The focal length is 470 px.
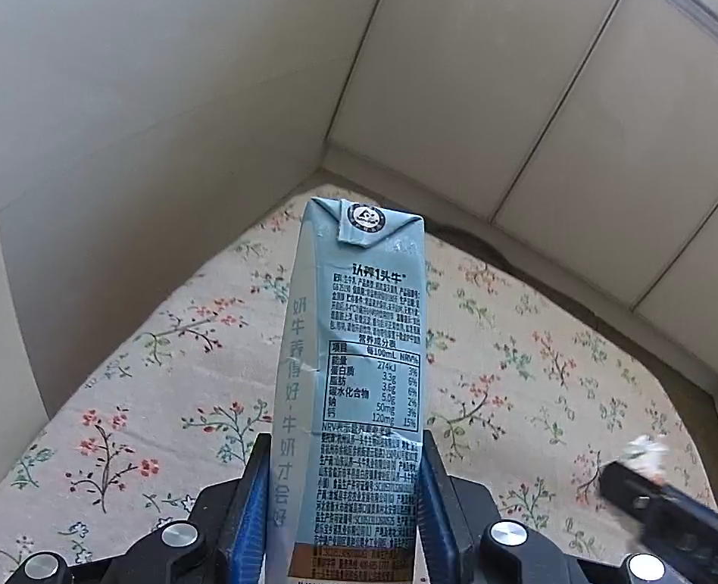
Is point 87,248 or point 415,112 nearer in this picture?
point 87,248

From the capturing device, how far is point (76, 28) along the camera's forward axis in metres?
0.240

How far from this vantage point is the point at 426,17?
774 millimetres

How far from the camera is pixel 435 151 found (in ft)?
3.059

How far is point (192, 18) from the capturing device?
359 mm

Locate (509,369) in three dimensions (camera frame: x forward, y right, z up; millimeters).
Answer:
(360, 121, -61)

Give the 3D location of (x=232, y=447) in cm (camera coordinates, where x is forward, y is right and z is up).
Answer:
(24.6, -7.1, -8.6)

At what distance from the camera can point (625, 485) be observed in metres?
0.170

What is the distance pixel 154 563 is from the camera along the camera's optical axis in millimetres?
61

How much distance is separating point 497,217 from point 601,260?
25.3 centimetres

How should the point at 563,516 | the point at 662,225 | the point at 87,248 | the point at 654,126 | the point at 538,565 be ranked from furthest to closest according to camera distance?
the point at 662,225 → the point at 654,126 → the point at 87,248 → the point at 563,516 → the point at 538,565

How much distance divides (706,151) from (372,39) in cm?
70.1

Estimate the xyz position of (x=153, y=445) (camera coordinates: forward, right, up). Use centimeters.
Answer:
(22.9, -11.3, -8.3)

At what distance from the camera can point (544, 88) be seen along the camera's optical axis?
0.778 metres

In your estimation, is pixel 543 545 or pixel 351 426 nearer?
pixel 543 545

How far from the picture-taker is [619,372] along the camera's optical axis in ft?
1.398

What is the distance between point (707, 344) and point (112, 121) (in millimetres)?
1254

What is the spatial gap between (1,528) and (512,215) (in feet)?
3.224

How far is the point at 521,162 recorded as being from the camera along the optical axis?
878 mm

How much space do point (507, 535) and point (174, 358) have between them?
24.5cm

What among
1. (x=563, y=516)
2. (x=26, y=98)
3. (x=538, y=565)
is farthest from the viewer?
(x=563, y=516)

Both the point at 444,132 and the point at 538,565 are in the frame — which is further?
the point at 444,132

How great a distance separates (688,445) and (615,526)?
0.187 metres
